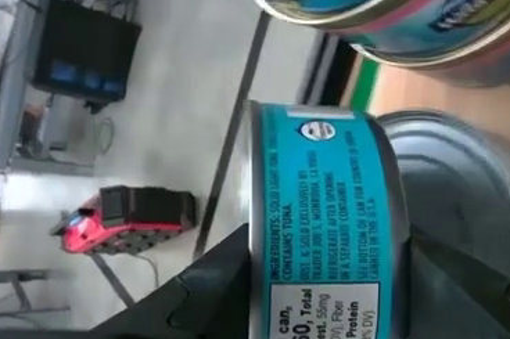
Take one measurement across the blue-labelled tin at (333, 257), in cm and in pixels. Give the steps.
Real size ≈ 3.2 cm
Endpoints: (252, 256), (406, 258)
Size in pixels = √((406 - 252)² + (258 - 256)²) = 154 px
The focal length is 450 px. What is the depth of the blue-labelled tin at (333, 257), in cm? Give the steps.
Depth = focal length · real size / size in pixels = 450 · 3.2 / 154 = 9.4 cm
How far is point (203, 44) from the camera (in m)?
2.006
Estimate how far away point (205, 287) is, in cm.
7.0
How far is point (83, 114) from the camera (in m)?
2.868
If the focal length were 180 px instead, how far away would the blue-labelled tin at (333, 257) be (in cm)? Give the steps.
Depth = focal length · real size / size in pixels = 180 · 3.2 / 154 = 3.7 cm
